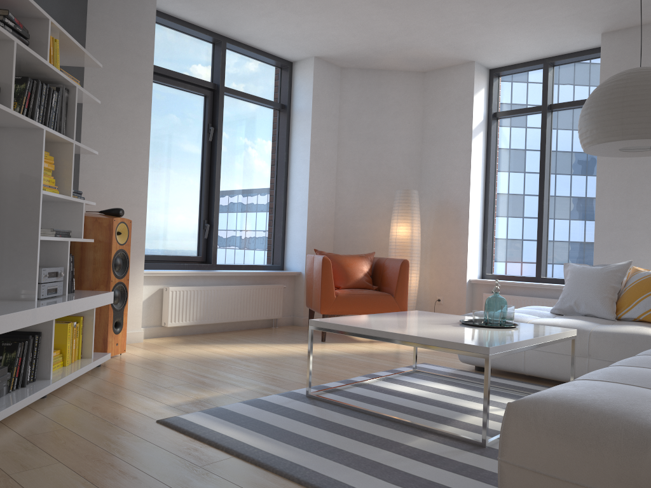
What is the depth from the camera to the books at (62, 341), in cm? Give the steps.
Edge pixels: (65, 321), (63, 366)
True size across the view ≈ 26.9 cm
Apparent size = sqrt((65 - 63)^2 + (366 - 321)^2) = 45 px
Focal length ≈ 560 px
Depth = focal length * true size / apparent size = 560 * 26.9 / 45 = 334.8 cm
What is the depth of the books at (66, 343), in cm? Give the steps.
Edge pixels: (64, 321), (63, 366)
True size across the view ≈ 27.8 cm
Apparent size = sqrt((64 - 63)^2 + (366 - 321)^2) = 45 px
Depth = focal length * true size / apparent size = 560 * 27.8 / 45 = 346.0 cm
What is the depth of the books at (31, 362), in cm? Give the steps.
Edge pixels: (19, 330), (19, 387)
True size across the view ≈ 30.5 cm
Apparent size = 387 - 330 = 57 px
Depth = focal length * true size / apparent size = 560 * 30.5 / 57 = 299.6 cm
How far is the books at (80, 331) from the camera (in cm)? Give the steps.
Edge pixels: (69, 315), (80, 358)
True size across the view ≈ 28.6 cm
Apparent size = sqrt((80 - 69)^2 + (358 - 315)^2) = 44 px
Depth = focal length * true size / apparent size = 560 * 28.6 / 44 = 364.0 cm
